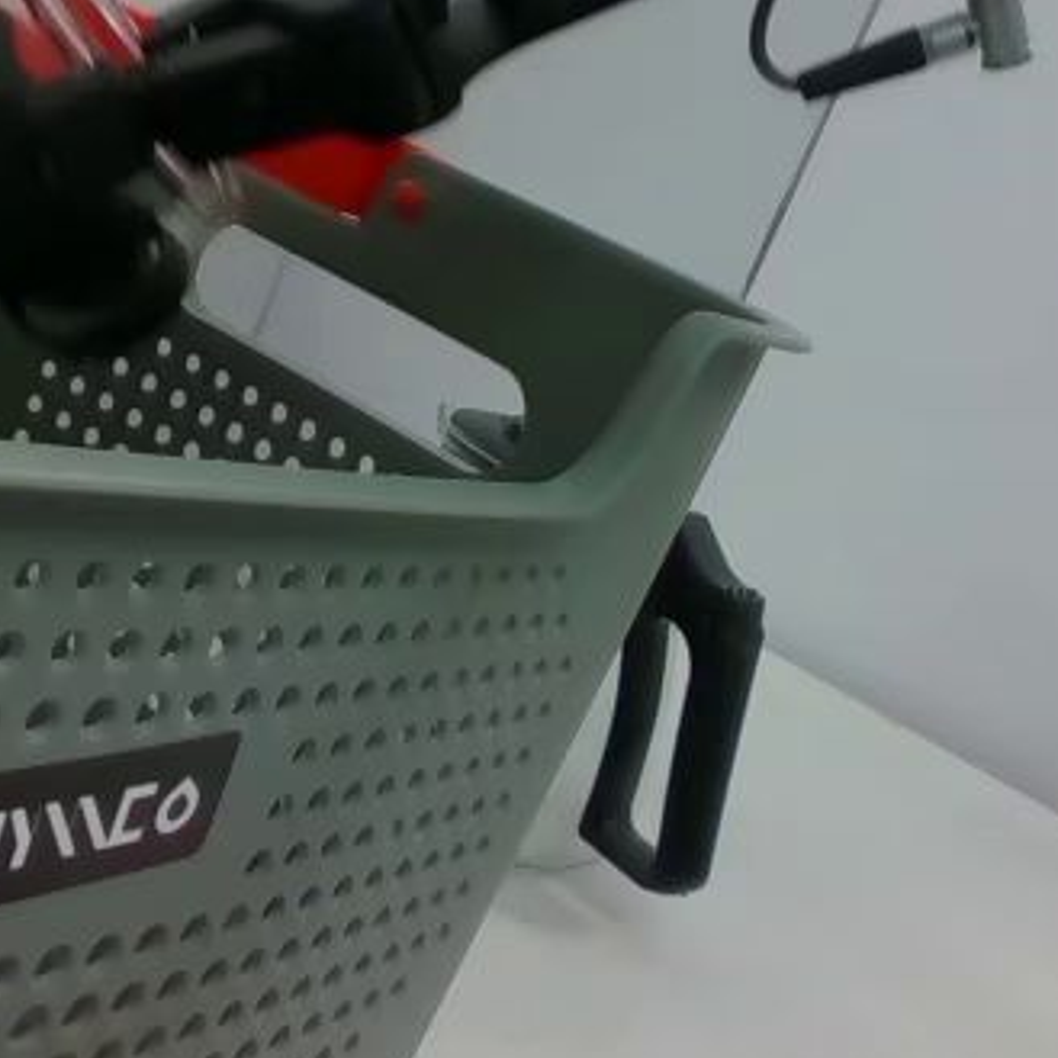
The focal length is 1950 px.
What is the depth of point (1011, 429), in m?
0.929
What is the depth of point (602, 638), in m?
0.389
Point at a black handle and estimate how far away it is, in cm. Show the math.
Pixel: (699, 596)
Edges: (638, 882), (716, 537)
Size in the image = √((716 - 638)² + (882 - 537)²) = 354 px
Actual size ≈ 10.3 cm
Depth = focal length × actual size / size in the image = 1950 × 10.3 / 354 = 56.7 cm
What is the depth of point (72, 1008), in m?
0.296
